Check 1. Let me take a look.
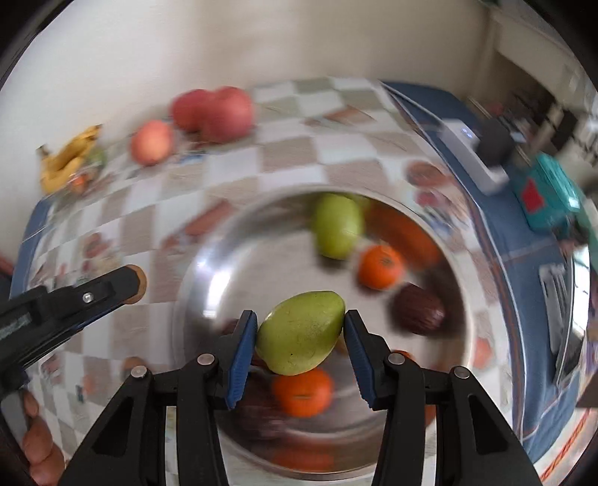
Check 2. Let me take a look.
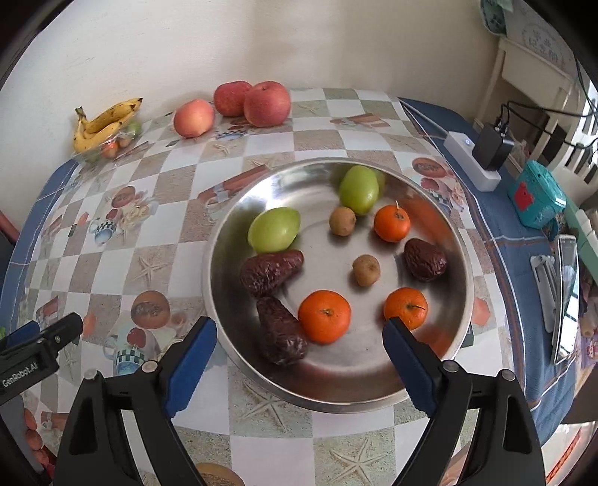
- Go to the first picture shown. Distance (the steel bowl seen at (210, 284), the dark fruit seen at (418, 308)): 167 millimetres
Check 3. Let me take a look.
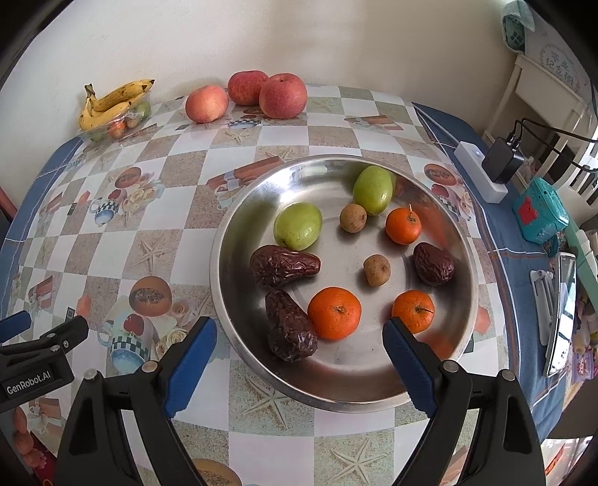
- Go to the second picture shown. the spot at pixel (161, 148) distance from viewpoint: 319 millimetres
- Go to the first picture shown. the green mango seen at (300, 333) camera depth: 109 millimetres
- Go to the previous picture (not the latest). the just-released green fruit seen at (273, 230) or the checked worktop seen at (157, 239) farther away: the checked worktop
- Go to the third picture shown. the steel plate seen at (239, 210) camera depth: 192 millimetres
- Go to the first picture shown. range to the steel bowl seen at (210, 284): 183 millimetres
